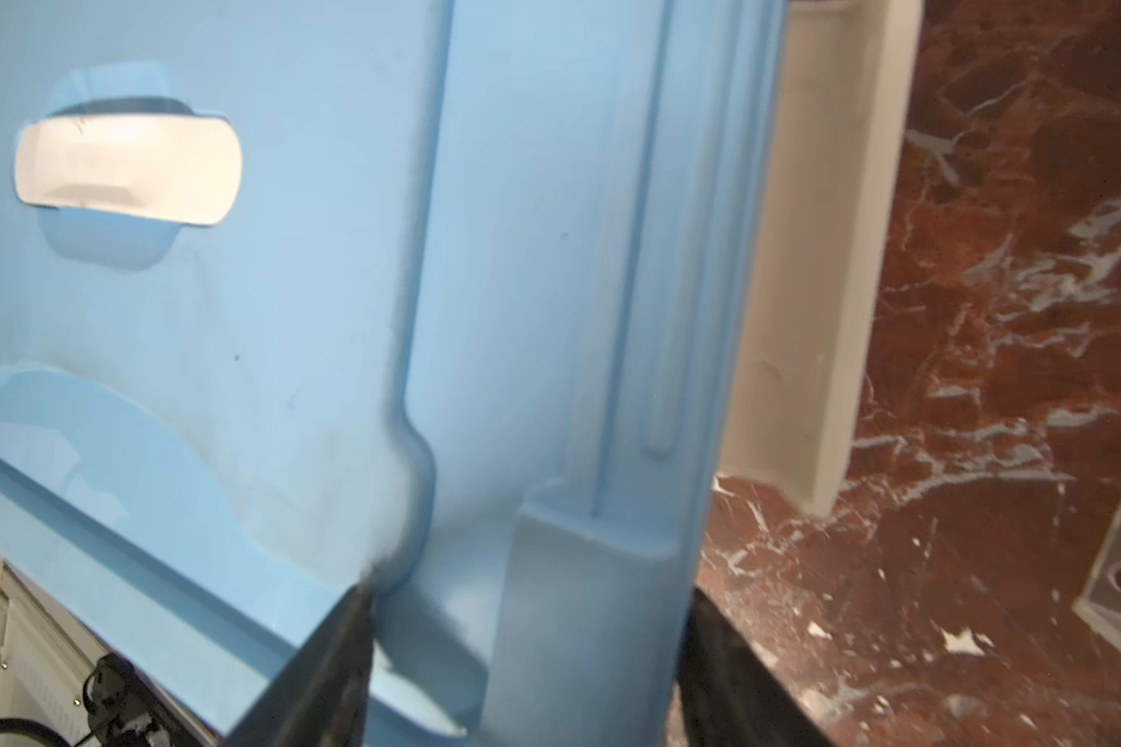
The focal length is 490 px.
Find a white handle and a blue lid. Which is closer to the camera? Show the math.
White handle: at (132, 164), depth ≈ 12.9 cm
Blue lid: at (405, 374), depth ≈ 9.3 cm
Comparison: 9.3 < 12.9
Answer: blue lid
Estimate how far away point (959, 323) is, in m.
0.20
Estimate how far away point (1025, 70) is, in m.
0.19
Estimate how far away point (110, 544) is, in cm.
13.0
